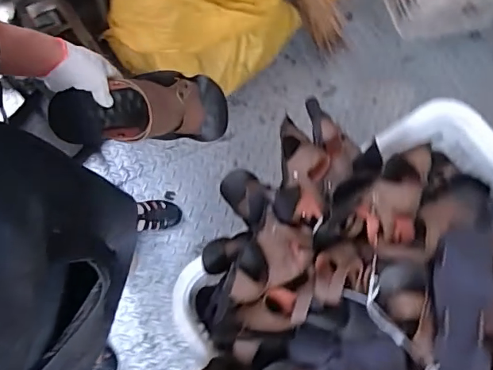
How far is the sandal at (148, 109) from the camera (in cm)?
69.6
